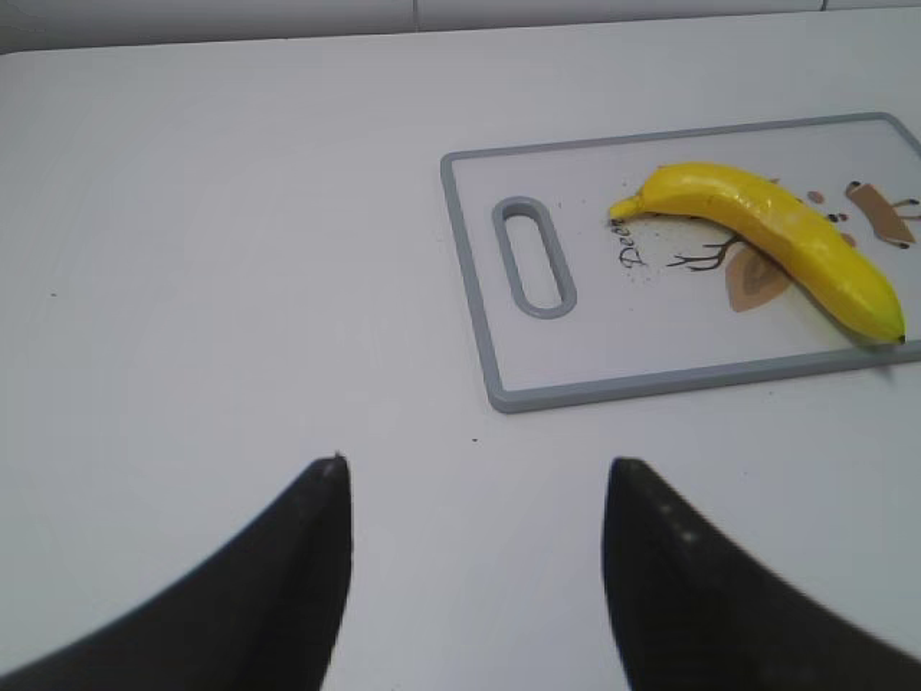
Input: How much approach distance remains between the fingertips and the banana?
(1) 36.1 cm
(2) 16.8 cm
Output: 1
Input: Gripper needs to go left or right to reach the cutting board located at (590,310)?
(1) right
(2) left
Output: 1
Input: What is the depth gap between the gripper fingertips and the cutting board, along the approach direction only?
(1) 291.7 cm
(2) 138.3 cm
(3) 31.1 cm
(4) 65.6 cm
Output: 3
Input: quick check: the banana left or right of the tool tip
(1) right
(2) left
Output: 1
